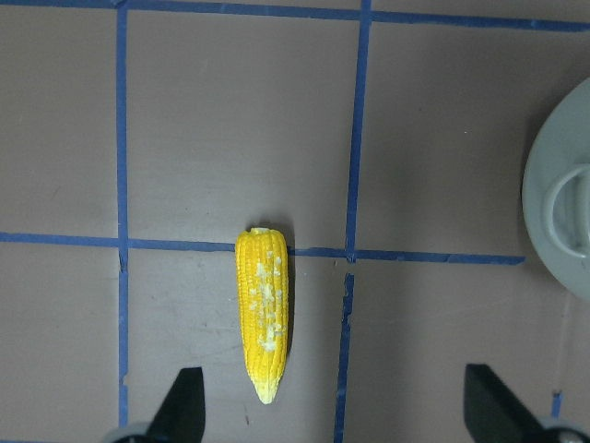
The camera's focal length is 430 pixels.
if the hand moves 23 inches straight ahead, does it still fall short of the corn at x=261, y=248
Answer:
No.
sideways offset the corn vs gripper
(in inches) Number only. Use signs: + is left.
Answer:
+1.9
